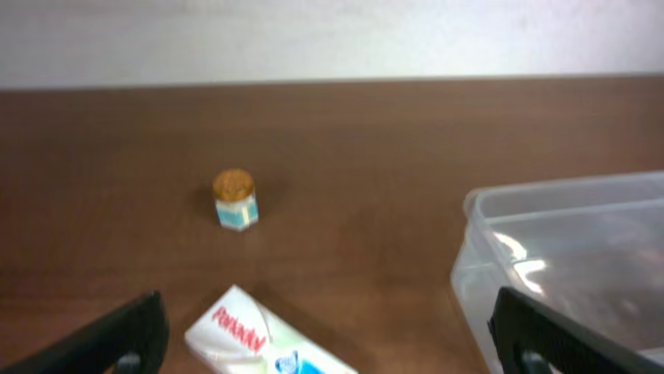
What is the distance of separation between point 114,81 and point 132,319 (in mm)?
636

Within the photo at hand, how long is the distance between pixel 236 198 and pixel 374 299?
0.159 meters

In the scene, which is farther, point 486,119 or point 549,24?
point 549,24

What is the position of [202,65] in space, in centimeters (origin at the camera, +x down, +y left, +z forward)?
(-20.9, 22.4, 57.5)

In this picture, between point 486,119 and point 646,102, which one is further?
point 646,102

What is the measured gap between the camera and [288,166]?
1.415ft

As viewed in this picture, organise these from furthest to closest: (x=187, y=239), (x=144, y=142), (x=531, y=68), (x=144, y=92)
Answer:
(x=531, y=68) > (x=144, y=92) > (x=144, y=142) > (x=187, y=239)

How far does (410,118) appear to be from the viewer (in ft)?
1.722

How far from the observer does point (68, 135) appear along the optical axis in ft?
1.542

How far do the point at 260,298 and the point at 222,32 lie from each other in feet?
1.450

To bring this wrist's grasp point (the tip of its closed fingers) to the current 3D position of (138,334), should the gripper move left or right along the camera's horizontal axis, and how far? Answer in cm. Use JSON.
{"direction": "left", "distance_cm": 4.6}

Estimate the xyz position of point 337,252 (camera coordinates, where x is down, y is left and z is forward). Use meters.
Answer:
(0.064, -0.005, 0.335)

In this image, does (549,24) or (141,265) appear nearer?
(141,265)

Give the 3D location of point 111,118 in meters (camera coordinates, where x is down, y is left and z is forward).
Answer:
(-0.104, 0.335, 0.505)

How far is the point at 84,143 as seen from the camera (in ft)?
1.498

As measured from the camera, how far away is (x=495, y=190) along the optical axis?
0.251 metres

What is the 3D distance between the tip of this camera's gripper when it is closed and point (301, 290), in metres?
0.217

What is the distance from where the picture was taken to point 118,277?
30.7 cm

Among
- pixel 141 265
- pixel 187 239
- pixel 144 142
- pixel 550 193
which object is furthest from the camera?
pixel 144 142

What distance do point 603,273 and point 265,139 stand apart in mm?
415

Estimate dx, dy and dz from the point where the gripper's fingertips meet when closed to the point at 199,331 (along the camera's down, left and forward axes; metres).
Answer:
(0.072, 0.097, 0.150)

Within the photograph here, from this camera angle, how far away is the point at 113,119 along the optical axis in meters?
0.502

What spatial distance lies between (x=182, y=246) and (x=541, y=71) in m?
0.690

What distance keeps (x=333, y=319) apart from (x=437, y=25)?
0.509m

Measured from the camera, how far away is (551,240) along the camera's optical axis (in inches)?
12.12

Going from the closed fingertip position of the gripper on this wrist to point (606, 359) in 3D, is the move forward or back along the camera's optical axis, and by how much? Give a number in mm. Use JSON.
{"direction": "back", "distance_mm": 37}

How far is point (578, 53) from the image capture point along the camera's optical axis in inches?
24.53
